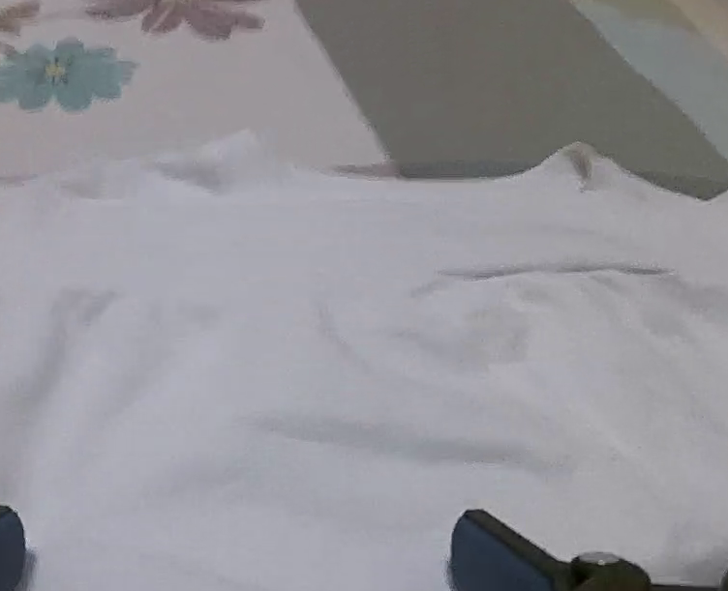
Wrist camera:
So which is further, the spot at (545, 314) or the white shirt at (248, 372)? Answer: the spot at (545, 314)
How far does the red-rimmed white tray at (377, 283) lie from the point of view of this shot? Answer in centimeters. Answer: can't see any red-rimmed white tray
